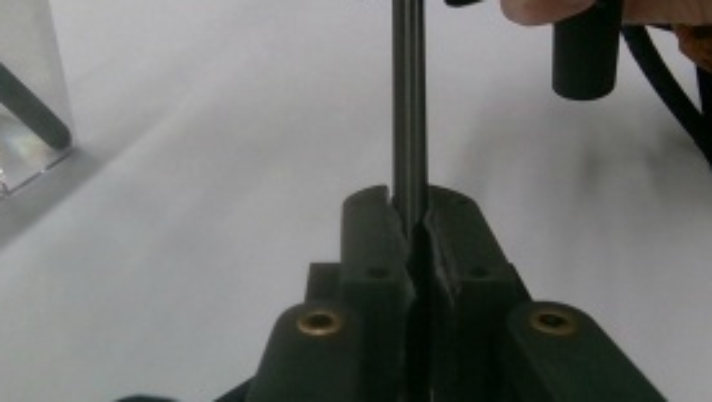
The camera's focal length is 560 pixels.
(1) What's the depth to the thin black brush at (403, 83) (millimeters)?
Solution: 100 mm
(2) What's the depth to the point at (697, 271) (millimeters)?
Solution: 251 mm
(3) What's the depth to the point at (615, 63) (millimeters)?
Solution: 243 mm
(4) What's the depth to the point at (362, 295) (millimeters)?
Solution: 78 mm
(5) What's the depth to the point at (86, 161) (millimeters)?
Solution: 250 mm
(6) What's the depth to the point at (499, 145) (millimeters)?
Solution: 310 mm
